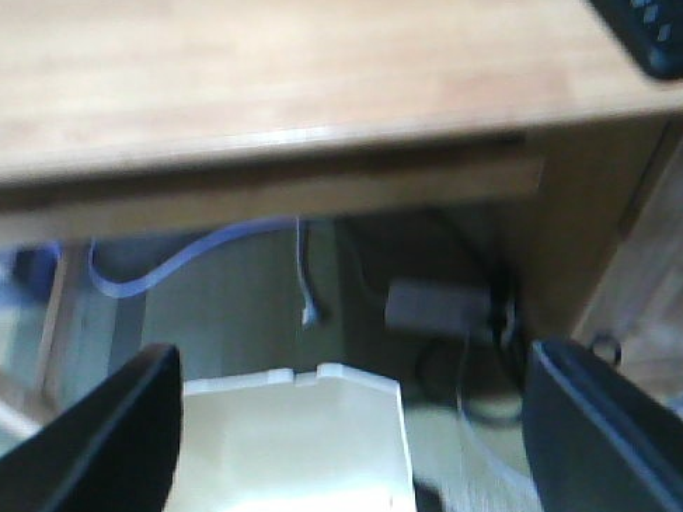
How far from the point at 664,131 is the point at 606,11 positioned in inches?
4.42

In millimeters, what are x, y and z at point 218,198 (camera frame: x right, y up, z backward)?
(-92, 43, -524)

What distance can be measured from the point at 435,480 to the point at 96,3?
2.731 ft

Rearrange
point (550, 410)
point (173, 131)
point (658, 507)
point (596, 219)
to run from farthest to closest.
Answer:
point (596, 219) → point (173, 131) → point (550, 410) → point (658, 507)

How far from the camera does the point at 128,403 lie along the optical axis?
0.095 m

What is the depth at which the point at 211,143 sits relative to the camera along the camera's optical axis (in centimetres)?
47.3

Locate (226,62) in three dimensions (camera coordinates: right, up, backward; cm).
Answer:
(-8.5, 14.4, -51.3)

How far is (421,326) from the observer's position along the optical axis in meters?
1.194

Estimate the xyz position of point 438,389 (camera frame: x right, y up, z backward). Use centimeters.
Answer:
(15.9, -21.8, -115.0)

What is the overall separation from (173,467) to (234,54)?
44.8cm

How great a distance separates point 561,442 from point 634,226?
1.917 ft

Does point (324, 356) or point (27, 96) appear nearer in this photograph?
point (27, 96)

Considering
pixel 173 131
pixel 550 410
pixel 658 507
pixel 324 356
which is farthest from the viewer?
pixel 324 356

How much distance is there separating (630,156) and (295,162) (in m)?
0.309

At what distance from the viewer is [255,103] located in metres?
0.489

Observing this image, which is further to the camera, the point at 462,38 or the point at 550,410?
the point at 462,38

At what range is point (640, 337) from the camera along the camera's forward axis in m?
0.884

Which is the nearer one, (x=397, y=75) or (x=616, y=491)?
(x=616, y=491)

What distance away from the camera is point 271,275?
1.272 meters

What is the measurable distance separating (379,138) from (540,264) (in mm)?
572

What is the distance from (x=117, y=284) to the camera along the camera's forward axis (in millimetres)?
1286

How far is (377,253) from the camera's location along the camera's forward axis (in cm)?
128.5

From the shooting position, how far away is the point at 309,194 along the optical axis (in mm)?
529
